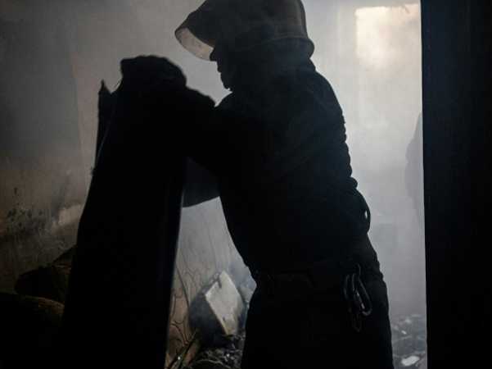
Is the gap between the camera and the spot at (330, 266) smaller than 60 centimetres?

no

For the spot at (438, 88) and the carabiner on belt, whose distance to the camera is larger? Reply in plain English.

The carabiner on belt, it's more distant.

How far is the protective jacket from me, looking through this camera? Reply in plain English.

I'd estimate 121 centimetres.

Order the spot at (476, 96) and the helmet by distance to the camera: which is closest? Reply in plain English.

Should be the spot at (476, 96).

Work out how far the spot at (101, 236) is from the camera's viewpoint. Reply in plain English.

Roughly 83 centimetres from the viewpoint.

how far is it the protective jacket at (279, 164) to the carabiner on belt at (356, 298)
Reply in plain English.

They're about 36 centimetres apart.

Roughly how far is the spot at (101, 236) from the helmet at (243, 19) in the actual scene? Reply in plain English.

roughly 71 centimetres

